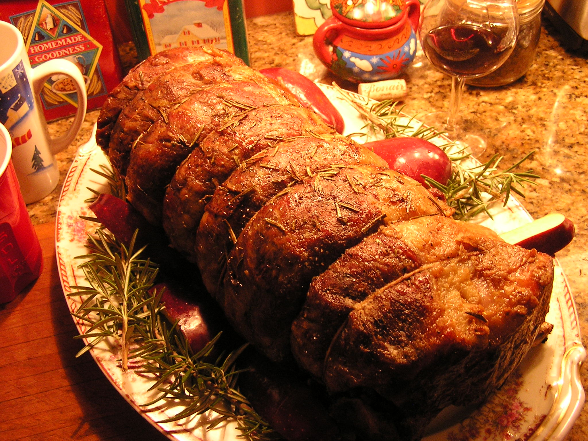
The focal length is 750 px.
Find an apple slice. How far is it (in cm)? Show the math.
Position in the image: (543, 234)
Opposite edges: (503, 239), (575, 229)
Size in the image = sqrt((575 - 503)^2 + (239 - 229)^2) = 73 px
Actual size: about 5.2 cm
Distance from the camera = focal length * actual size / size in the image = 750 * 5.2 / 73 = 53.4 cm
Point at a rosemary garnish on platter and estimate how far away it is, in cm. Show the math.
Position in the image: (466, 168)
Opposite edges: (335, 87), (524, 197)
Size in the image = sqrt((524 - 335)^2 + (197 - 87)^2) = 219 px
Actual size: about 19.2 cm
Distance from the camera = focal length * actual size / size in the image = 750 * 19.2 / 219 = 65.8 cm
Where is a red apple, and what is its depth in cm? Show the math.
Position in the image: (414, 157)
Opposite edges: (367, 142), (450, 170)
Size in the image = sqrt((450 - 367)^2 + (170 - 142)^2) = 88 px
Actual size: about 7.4 cm
Distance from the camera = focal length * actual size / size in the image = 750 * 7.4 / 88 = 63.1 cm
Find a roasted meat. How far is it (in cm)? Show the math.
Position in the image: (263, 189)
Opposite edges: (196, 247), (337, 136)
Size in the image = sqrt((337 - 196)^2 + (247 - 136)^2) = 179 px
Actual size: about 12.1 cm
Distance from the camera = focal length * actual size / size in the image = 750 * 12.1 / 179 = 50.7 cm
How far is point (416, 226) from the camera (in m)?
0.47
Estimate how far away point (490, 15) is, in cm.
70.7
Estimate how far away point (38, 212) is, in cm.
71.9
